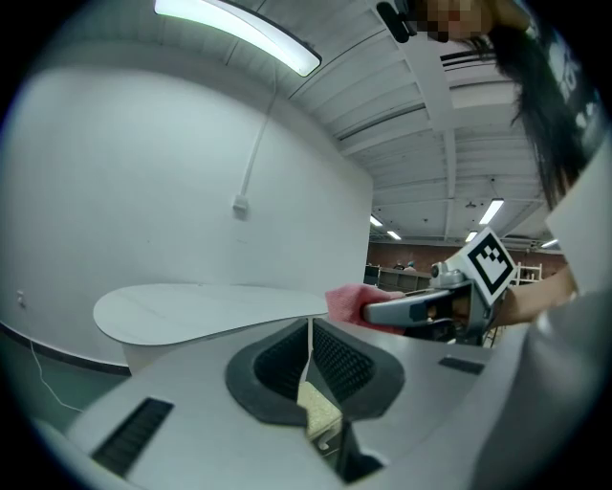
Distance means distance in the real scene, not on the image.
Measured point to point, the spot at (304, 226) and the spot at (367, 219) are 1.3m apart.
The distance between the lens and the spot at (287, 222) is 1.2m.
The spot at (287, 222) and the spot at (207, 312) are 0.9m apart.
